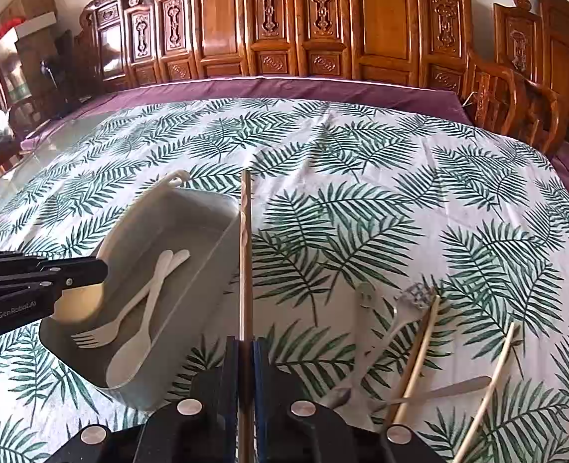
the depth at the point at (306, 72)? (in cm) 116.4 centimeters
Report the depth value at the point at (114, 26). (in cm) 125.2 centimeters
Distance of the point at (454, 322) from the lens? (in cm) 24.0 centimeters
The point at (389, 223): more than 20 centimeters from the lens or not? Yep
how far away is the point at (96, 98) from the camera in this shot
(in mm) 1440 millimeters
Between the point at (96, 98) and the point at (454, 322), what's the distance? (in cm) 193.5 centimeters
